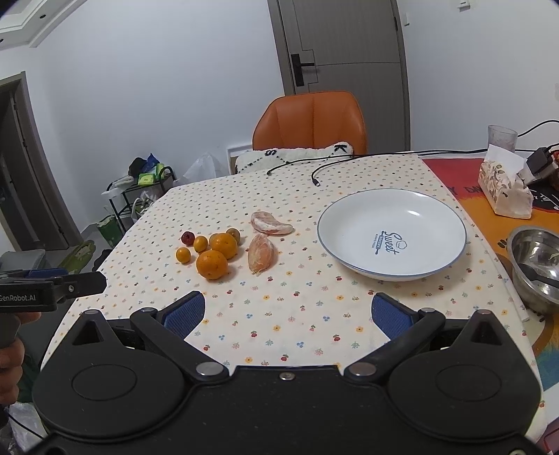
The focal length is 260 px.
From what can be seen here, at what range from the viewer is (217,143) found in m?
1.847

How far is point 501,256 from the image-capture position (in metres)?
0.281

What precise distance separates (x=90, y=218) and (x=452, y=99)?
330.8 cm

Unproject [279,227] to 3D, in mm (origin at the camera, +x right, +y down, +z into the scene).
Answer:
(-12, -6, 411)

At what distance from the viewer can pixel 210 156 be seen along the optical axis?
5.649 ft

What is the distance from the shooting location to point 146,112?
1692mm

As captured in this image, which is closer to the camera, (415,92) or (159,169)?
(415,92)

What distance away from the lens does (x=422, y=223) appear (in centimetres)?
35.7

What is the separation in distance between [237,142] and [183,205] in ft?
4.556

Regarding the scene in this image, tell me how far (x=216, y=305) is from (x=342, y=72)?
5.717 feet

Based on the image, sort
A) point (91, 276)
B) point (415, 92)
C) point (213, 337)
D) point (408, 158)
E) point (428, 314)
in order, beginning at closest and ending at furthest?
point (428, 314), point (91, 276), point (213, 337), point (408, 158), point (415, 92)

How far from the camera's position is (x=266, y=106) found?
1692 millimetres

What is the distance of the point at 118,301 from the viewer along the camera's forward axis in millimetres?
338

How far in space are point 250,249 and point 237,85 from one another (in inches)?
64.32

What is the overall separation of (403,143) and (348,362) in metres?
1.918

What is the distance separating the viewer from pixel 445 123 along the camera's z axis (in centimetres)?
115.0

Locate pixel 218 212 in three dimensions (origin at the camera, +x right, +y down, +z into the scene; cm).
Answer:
(-14.4, -3.9, 52.9)

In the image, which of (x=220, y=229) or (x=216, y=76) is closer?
(x=220, y=229)

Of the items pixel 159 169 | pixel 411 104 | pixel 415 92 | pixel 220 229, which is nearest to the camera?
pixel 220 229

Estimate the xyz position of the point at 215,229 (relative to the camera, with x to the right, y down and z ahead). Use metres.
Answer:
(-0.134, -0.004, 0.471)

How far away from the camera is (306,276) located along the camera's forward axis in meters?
0.331

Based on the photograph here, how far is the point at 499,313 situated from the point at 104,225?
8.056ft

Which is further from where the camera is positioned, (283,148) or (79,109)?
(79,109)
